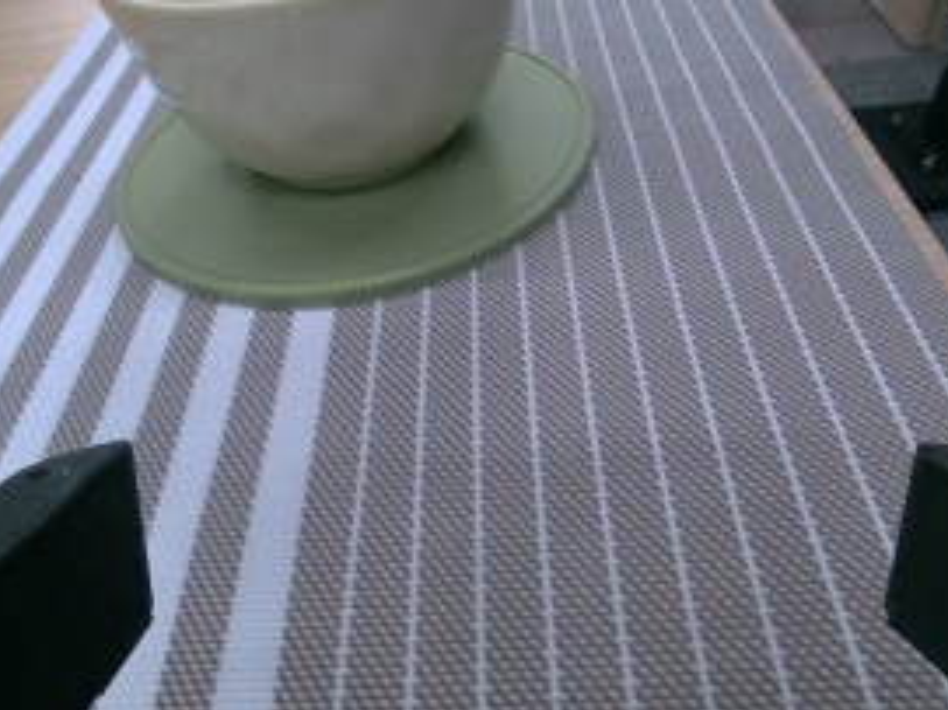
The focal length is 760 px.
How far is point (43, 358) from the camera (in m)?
0.207
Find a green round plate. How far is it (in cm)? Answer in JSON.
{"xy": [260, 243], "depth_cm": 22.2}
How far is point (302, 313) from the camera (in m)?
0.205
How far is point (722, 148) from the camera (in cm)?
23.1
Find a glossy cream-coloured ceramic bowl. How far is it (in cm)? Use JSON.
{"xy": [327, 89], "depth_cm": 18.7}
